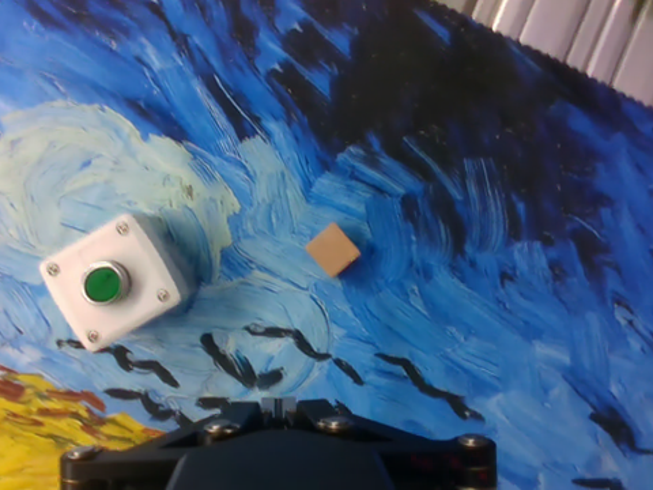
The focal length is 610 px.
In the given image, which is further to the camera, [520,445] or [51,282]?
[520,445]

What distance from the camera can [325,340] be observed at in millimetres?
477

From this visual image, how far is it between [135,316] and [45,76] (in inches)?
8.12

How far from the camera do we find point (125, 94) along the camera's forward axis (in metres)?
0.46

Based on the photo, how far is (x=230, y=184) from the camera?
471 millimetres

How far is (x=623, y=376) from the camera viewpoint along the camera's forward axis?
19.25 inches

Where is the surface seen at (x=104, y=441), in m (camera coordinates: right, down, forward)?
(-0.172, 0.152, 0.470)

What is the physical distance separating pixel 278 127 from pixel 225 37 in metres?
0.08

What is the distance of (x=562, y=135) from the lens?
0.48 meters

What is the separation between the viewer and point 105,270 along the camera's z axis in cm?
38.5

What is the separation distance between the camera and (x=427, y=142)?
477 mm

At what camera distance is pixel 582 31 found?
48.3 centimetres

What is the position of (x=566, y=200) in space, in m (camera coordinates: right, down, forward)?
(0.183, -0.034, 0.483)

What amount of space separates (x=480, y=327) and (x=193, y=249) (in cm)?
22.9

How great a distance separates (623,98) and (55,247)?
0.45m

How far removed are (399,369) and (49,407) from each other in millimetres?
272

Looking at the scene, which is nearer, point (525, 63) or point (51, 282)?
point (51, 282)

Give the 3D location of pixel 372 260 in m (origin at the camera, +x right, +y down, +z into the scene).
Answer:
(0.035, 0.012, 0.477)

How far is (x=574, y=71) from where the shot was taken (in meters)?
0.48

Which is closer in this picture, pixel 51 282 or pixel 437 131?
pixel 51 282

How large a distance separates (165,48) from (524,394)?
383 mm
